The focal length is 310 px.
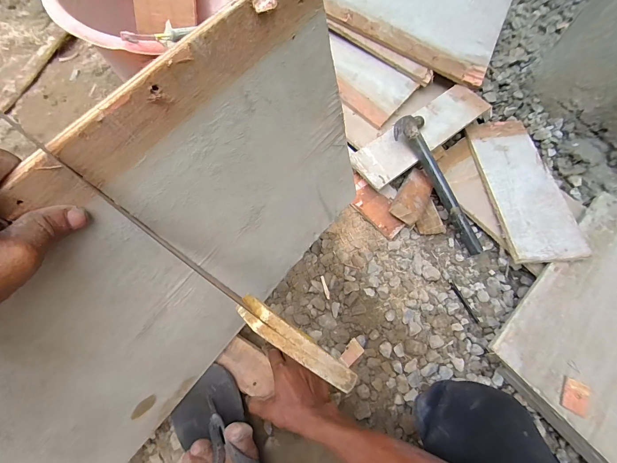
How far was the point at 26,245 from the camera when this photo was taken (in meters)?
0.174

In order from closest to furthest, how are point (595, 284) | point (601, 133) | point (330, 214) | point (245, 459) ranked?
point (245, 459), point (330, 214), point (595, 284), point (601, 133)

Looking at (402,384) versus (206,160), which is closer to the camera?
(206,160)

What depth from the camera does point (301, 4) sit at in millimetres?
268

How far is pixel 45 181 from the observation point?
0.656 ft

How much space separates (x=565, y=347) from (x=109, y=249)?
0.651 metres

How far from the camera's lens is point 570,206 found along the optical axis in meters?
0.626

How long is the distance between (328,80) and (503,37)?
2.713ft

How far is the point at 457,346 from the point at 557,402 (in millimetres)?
149

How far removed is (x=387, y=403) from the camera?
0.512 meters

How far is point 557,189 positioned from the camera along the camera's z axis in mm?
640

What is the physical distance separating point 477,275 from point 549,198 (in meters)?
0.222

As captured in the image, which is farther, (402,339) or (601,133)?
(601,133)

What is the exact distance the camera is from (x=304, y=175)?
407 mm

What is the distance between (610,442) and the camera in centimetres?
45.6

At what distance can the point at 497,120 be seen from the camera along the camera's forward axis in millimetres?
749

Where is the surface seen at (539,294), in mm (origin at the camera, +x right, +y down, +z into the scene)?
(405, 111, 546)

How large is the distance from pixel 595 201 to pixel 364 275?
524 millimetres

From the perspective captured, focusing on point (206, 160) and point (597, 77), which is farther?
point (597, 77)

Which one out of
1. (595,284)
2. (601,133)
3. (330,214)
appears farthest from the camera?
(601,133)

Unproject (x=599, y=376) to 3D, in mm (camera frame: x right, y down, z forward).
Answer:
(462, 231, 494)

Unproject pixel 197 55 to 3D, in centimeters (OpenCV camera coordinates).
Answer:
(-8.1, -12.9, 22.8)

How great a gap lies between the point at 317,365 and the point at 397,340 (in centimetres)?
32.0
